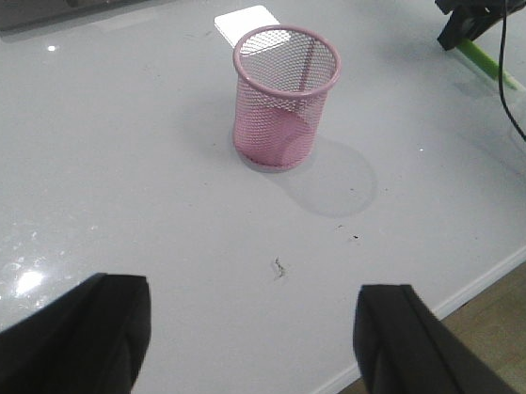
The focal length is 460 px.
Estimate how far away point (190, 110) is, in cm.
47.5
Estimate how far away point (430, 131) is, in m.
0.488
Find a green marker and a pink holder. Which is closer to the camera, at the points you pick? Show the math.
Green marker: pixel (487, 65), depth ≈ 53.9 cm
Pink holder: pixel (287, 65), depth ≈ 42.8 cm
Comparison: 42.8 < 53.9
Closer to the camera: pink holder
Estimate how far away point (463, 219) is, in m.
0.428
